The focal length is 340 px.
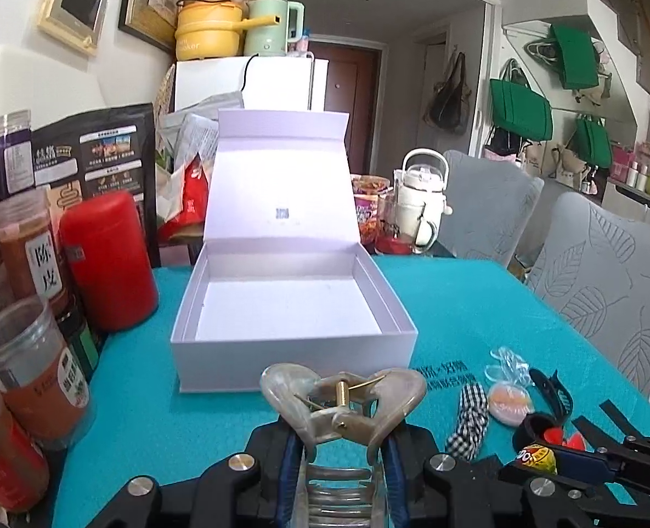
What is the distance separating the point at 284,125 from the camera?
1.806ft

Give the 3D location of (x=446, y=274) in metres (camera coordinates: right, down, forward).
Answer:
(0.198, 0.014, 0.527)

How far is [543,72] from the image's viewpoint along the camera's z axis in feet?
5.525

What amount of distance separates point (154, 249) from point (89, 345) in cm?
21.4

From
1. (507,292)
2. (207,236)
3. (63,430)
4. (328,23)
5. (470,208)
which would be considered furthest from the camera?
(328,23)

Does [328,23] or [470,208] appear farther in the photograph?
[328,23]

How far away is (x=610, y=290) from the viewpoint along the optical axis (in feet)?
1.464

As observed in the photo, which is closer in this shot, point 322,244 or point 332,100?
point 322,244

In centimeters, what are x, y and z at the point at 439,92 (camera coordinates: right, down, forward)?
(80.8, -127.7, 213.7)

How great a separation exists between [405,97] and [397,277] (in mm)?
3217

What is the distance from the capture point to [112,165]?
0.384m

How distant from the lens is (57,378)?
0.191m

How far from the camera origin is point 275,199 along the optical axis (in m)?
0.494

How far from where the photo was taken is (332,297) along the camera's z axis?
17.31 inches

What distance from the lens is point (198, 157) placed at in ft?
1.701

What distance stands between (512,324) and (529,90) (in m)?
1.910

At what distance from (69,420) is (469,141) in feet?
7.257

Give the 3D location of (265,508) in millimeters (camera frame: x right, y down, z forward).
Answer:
(-14, 55, 61)

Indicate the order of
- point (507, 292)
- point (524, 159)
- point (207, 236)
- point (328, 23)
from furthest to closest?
point (328, 23), point (524, 159), point (507, 292), point (207, 236)

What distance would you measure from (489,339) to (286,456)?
375 millimetres

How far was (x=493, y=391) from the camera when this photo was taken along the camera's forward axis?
11.04 inches

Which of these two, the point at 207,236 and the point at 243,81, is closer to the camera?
the point at 207,236

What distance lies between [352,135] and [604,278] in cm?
378.5
